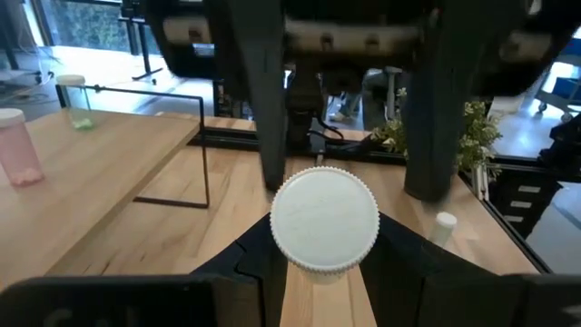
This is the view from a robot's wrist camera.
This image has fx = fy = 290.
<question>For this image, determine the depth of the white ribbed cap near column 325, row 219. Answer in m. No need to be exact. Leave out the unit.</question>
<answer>0.07</answer>
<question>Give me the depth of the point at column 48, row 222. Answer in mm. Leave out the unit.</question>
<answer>214</answer>
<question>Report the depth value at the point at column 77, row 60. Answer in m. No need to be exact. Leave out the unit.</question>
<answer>3.94</answer>
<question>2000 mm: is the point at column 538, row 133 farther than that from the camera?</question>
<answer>Yes</answer>
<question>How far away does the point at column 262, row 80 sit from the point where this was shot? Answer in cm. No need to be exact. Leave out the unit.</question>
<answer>10</answer>
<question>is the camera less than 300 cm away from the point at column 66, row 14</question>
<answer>No</answer>
